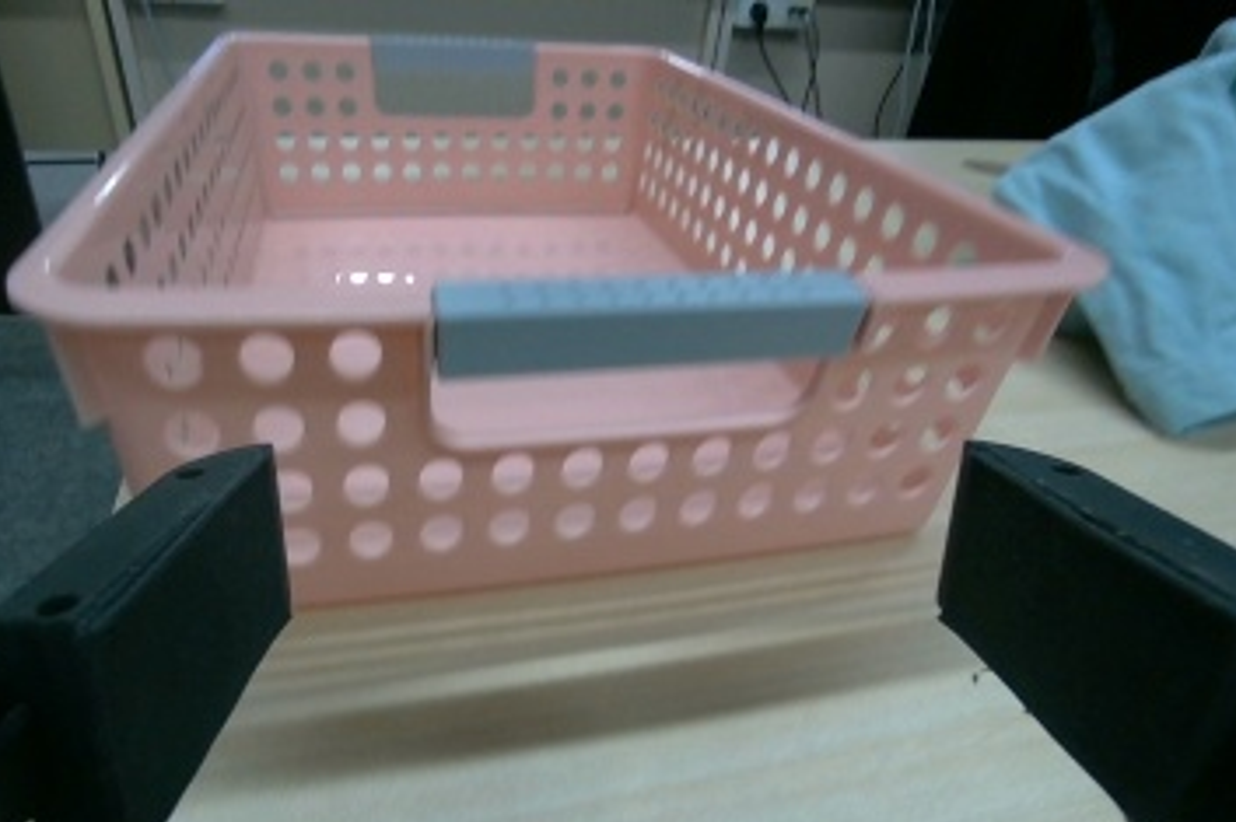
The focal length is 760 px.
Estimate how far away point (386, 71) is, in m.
0.359
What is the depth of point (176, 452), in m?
0.138
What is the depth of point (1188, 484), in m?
0.237
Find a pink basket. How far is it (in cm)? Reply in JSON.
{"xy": [348, 169], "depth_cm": 37.4}
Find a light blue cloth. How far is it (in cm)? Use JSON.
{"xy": [1164, 183], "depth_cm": 29.0}
